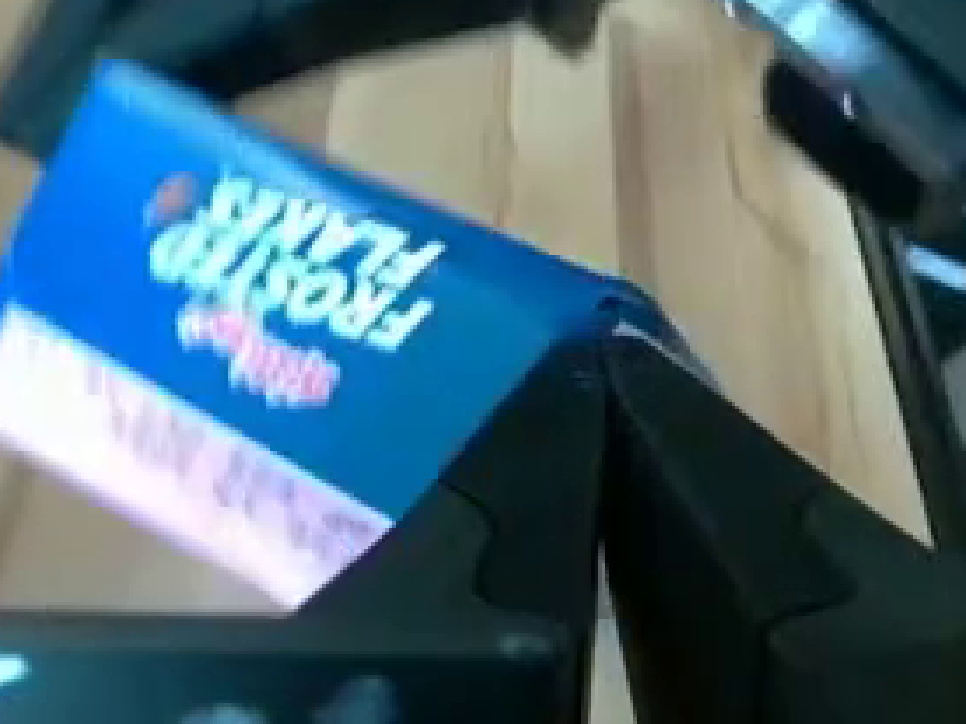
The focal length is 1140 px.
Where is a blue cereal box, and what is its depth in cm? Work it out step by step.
Position in the image: (250, 341)
Edges: (203, 555), (395, 194)
Apparent size = √((395 - 203)² + (555 - 194)²) = 409 px
Actual size ≈ 4.4 cm
Distance = focal length × actual size / apparent size = 1140 × 4.4 / 409 = 12.3 cm
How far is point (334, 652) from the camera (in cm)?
3.4
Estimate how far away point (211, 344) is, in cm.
12.2
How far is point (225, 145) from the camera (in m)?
0.122
